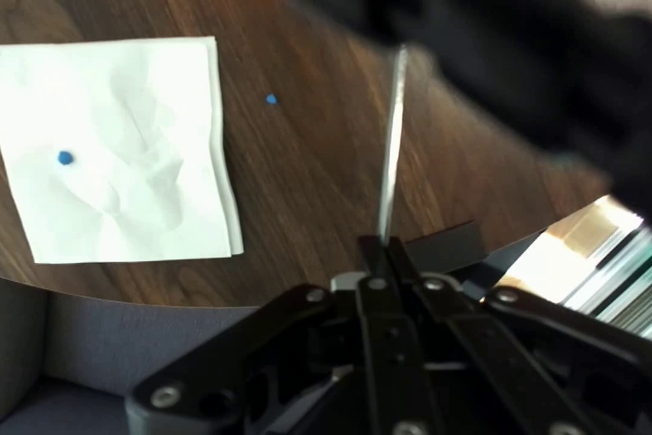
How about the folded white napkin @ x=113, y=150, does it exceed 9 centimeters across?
yes
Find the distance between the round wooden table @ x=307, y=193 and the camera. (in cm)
It's 24.7 centimeters away.
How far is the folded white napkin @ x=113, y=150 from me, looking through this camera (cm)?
About 23.6 centimeters.
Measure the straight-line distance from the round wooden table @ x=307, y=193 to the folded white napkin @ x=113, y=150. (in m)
I'd say 0.106 meters.
